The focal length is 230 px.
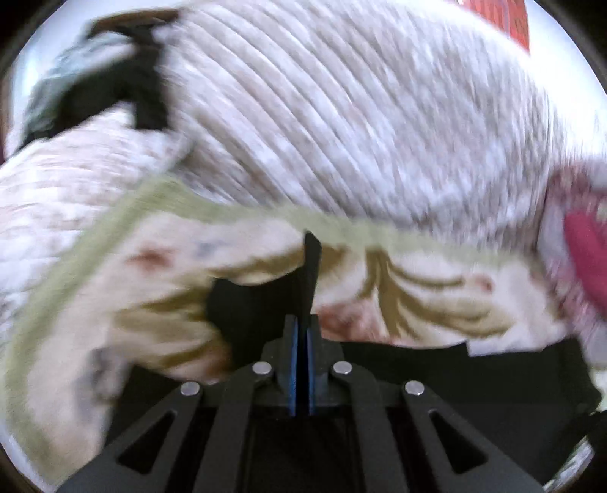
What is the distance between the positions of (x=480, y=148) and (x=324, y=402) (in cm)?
47.9

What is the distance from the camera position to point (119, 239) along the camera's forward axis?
227mm

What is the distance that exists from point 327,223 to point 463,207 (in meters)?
0.278

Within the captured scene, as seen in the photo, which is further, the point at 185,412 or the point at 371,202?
the point at 371,202

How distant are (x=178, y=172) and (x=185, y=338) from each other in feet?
1.017

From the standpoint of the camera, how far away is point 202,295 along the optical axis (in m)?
0.215

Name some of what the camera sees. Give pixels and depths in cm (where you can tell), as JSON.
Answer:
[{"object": "quilted beige bedspread", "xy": [360, 114], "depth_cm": 33.3}, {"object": "blanket", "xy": [398, 296], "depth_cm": 28.2}, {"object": "pants", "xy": [474, 379]}]

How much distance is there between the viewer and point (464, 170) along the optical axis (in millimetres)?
329

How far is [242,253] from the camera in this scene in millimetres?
260

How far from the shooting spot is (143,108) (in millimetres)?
269

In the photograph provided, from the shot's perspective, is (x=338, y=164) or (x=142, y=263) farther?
(x=338, y=164)

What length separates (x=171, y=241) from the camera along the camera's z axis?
0.893ft

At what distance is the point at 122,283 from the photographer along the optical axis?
20.3 centimetres

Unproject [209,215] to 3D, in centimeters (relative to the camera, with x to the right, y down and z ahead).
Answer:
(-14.3, -7.0, 34.2)

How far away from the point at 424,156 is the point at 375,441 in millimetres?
432

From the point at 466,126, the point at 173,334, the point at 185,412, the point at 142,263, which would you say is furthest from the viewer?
the point at 466,126

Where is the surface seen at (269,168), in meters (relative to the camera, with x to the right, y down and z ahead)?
(-0.051, -0.153, 0.366)

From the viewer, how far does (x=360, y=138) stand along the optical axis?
0.346 metres
